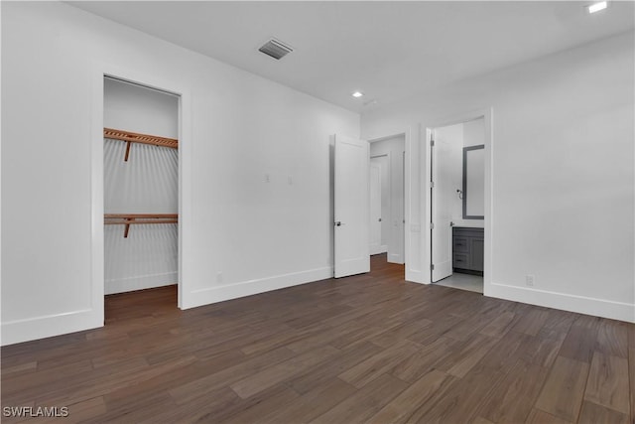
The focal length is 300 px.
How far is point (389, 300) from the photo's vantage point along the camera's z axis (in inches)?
144

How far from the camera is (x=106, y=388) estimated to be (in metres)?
1.83

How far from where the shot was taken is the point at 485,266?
12.7 ft

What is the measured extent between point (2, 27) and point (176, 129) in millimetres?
2137

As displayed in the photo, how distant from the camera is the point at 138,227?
165 inches

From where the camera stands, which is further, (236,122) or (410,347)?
(236,122)

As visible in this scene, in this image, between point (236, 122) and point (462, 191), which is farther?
point (462, 191)

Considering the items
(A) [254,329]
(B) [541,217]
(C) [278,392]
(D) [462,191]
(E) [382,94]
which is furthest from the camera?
(D) [462,191]

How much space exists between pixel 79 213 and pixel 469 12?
4.01 m

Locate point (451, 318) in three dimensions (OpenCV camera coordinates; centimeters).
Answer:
(138, 109, 304)

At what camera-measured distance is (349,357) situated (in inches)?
87.0

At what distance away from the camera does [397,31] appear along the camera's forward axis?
2951 millimetres

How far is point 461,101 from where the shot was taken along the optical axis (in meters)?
4.12

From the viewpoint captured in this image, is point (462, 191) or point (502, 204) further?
point (462, 191)

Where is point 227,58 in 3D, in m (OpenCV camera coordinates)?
(-1.08, -1.84, 3.55)

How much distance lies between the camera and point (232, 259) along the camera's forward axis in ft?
12.3

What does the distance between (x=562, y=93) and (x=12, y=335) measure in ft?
19.1

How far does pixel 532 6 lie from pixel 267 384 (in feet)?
12.1

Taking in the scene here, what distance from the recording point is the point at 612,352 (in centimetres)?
230

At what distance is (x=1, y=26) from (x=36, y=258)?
192 cm

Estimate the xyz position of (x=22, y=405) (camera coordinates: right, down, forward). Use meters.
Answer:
(-1.66, 1.09, 1.67)

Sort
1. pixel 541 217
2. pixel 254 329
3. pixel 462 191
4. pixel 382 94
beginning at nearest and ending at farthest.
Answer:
pixel 254 329
pixel 541 217
pixel 382 94
pixel 462 191

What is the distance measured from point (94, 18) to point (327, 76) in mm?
2545
